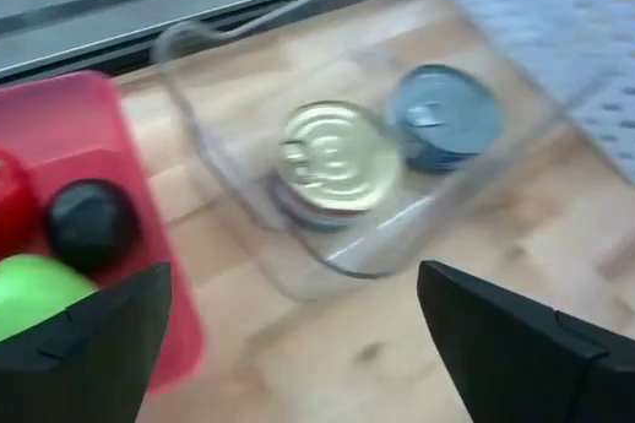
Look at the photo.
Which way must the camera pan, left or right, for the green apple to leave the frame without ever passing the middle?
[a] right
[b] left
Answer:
a
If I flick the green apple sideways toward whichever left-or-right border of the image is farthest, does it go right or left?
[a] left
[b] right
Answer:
b
